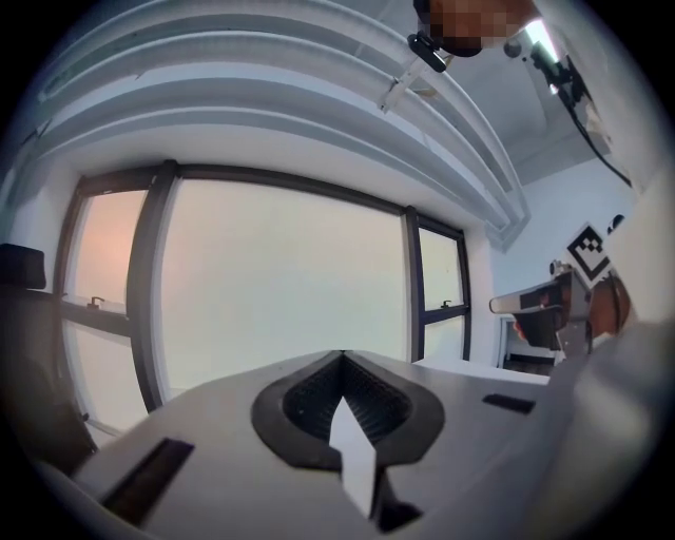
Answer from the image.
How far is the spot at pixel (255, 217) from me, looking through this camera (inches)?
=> Approximately 32.3 in.
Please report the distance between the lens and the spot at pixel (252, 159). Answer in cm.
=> The depth is 75.9 cm.
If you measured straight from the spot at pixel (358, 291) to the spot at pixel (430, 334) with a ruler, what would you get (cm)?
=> They're about 93.0 cm apart.
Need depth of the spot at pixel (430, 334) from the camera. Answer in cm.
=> It's roughly 132.0 cm from the lens.
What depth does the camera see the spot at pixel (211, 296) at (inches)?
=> Somewhere near 25.7 in.
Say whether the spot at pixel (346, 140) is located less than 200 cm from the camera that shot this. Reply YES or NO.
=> YES.
